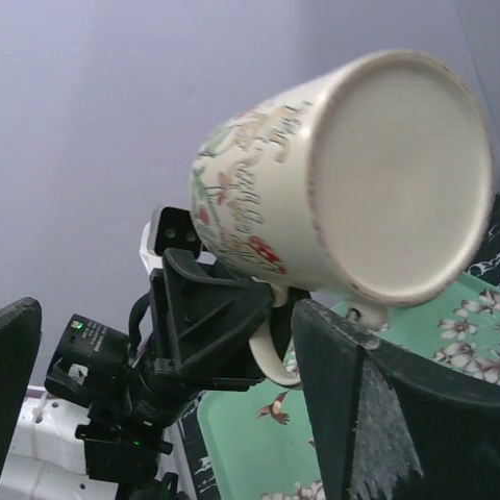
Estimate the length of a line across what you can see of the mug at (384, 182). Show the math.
Real size ≈ 13.1 cm
Opposite edges: (224, 263), (485, 132)
Size in pixels = sqrt((485 - 224)^2 + (263 - 132)^2) = 292 px
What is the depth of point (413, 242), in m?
0.185
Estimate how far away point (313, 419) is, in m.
0.127
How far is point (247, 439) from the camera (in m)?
0.636
